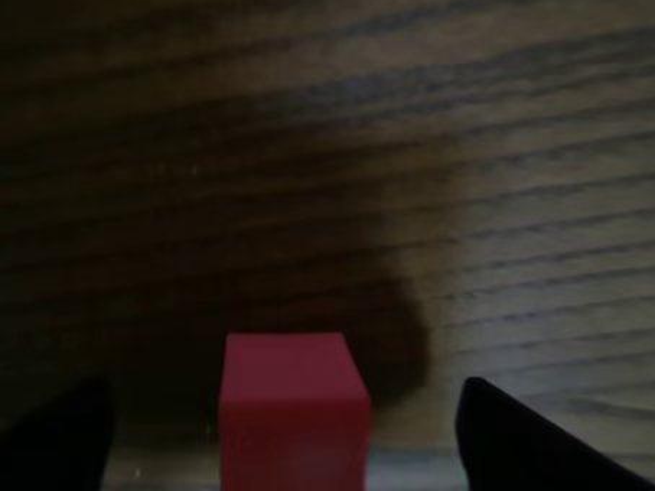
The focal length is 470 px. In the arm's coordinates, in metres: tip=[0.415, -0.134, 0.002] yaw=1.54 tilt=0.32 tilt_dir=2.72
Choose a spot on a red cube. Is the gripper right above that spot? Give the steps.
Red cube: pixel (293, 405)
Spot straight below the gripper: (279, 405)
Gap right in the picture ≈ 0.002 m
Gap up in the picture ≈ 0.012 m
Picture right, in the arm's axes = (cos(yaw), sin(yaw)) = (cos(1.54), sin(1.54)) = (0.031, 1.000)
Picture up, in the arm's axes = (-sin(yaw), cos(yaw)) = (-1.000, 0.031)
Move = gap right × picture right + gap up × picture up = 0.002 × (0.031, 1.000) + 0.012 × (-1.000, 0.031) = (-0.012, 0.002) m
Goal = tip + move = (0.415, -0.134) + (-0.012, 0.002) = (0.403, -0.132) m
Distance to move = √((-0.012)² + 0.002²) = 0.012 m
Lined up (within 0.02 m)? 0.012 < 0.02, so yes
